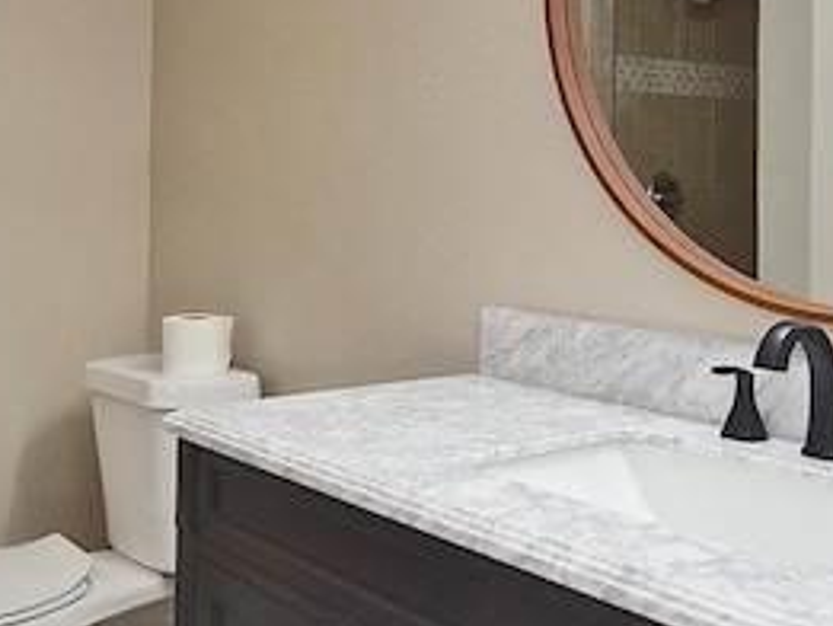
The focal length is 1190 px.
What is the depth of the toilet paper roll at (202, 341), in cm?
229.9
